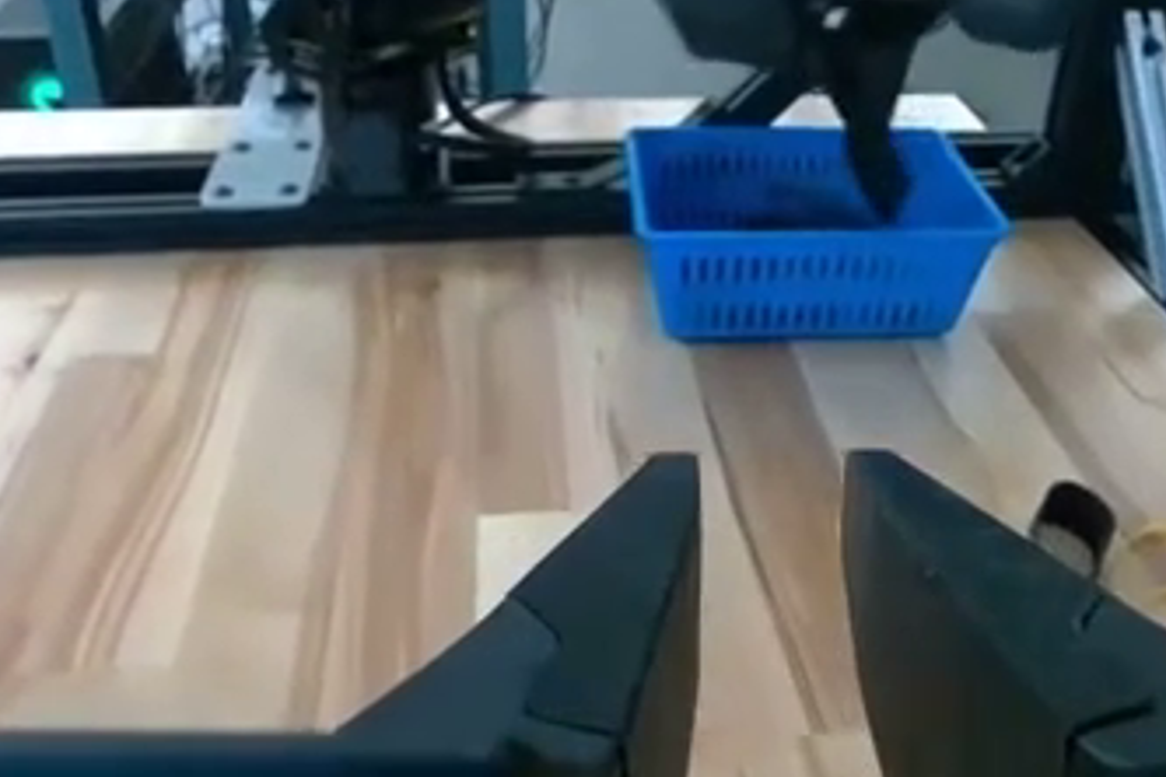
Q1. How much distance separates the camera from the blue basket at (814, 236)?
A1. 45.1 cm

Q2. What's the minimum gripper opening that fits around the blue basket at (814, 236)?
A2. 14.8 cm

